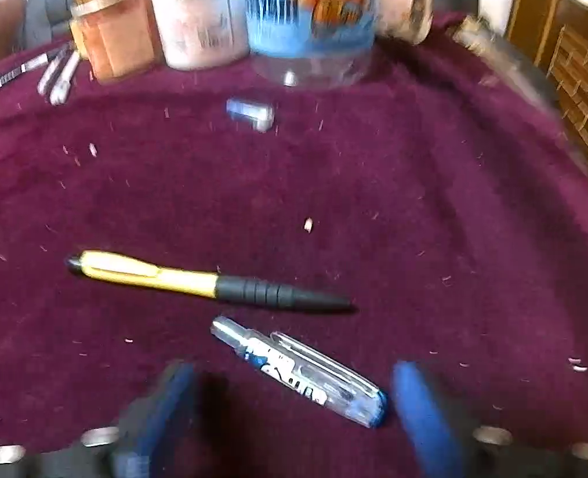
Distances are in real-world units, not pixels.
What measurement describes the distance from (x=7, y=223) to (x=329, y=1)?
0.837ft

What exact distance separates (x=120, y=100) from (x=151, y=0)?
0.326 feet

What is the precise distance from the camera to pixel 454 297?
0.140 meters

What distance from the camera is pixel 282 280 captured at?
14.9 cm

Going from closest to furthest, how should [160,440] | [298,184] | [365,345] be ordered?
[160,440] < [365,345] < [298,184]

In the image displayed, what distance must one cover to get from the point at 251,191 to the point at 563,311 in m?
0.167

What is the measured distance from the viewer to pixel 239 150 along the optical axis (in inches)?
7.99

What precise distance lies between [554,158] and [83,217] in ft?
0.918

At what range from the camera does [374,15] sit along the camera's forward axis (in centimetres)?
22.5

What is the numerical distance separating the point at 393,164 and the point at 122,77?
26.2cm

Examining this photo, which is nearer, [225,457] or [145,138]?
[225,457]

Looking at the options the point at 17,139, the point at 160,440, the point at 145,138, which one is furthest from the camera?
the point at 17,139

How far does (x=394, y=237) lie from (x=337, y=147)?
6.9cm

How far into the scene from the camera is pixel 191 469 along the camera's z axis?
0.334 feet

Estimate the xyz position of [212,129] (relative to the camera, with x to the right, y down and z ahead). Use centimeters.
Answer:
(-5.2, -7.1, 21.8)

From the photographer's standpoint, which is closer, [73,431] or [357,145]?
[73,431]

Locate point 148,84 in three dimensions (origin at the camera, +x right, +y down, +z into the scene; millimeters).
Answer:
(-124, -136, 271)

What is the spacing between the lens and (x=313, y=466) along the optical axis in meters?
0.102

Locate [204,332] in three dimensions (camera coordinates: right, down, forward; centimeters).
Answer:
(-3.5, 3.6, 13.4)

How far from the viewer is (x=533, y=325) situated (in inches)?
5.08

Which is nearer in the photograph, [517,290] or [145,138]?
[517,290]

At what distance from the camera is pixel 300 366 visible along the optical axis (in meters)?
0.117

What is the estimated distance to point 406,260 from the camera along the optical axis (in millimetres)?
152
